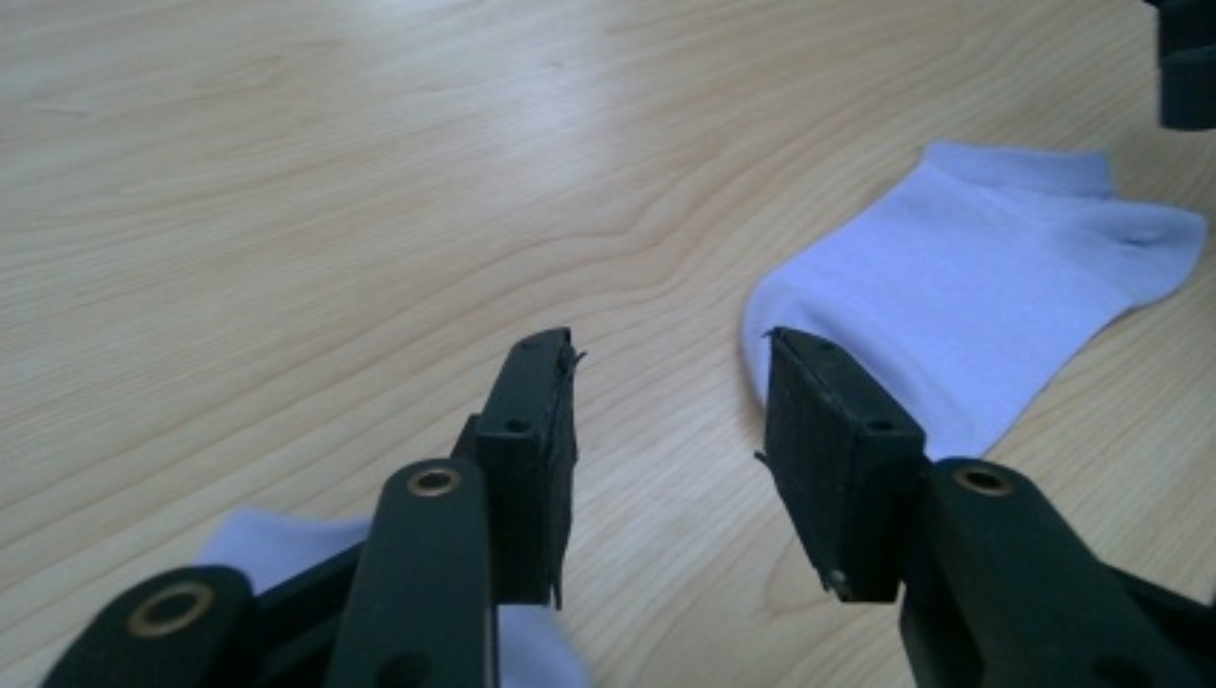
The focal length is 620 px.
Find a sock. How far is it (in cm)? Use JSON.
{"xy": [965, 285], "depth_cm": 21.0}
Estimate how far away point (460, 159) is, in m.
0.232
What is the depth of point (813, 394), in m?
0.087
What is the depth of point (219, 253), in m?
0.200
